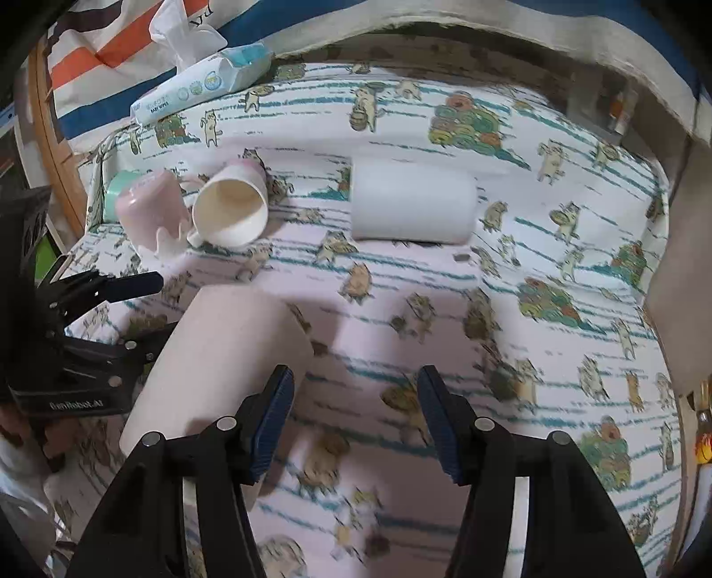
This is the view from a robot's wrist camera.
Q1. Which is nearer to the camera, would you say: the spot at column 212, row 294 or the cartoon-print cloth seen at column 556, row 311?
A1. the spot at column 212, row 294

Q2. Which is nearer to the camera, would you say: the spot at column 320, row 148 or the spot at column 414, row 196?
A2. the spot at column 414, row 196

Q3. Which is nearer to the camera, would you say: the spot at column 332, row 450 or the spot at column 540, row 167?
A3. the spot at column 332, row 450

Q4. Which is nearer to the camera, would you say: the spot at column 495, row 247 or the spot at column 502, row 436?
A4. the spot at column 502, row 436

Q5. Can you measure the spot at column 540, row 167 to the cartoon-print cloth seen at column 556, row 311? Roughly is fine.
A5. about 15 centimetres

